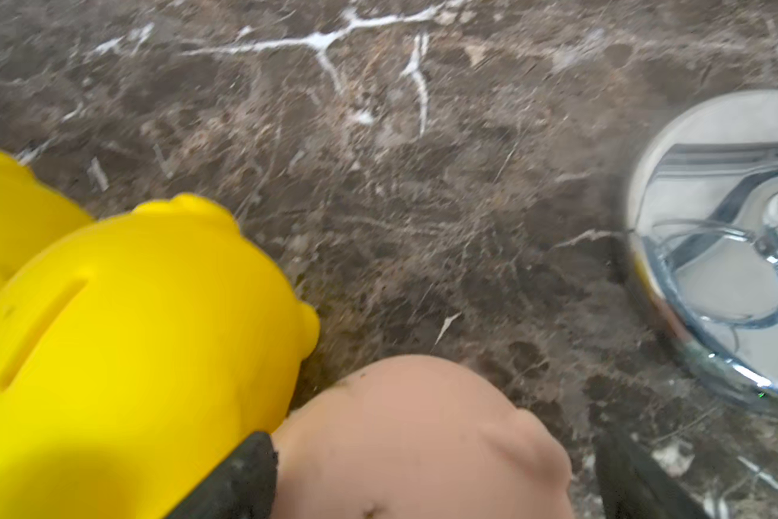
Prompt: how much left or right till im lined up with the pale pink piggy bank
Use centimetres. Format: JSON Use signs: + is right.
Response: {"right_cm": -0.3}

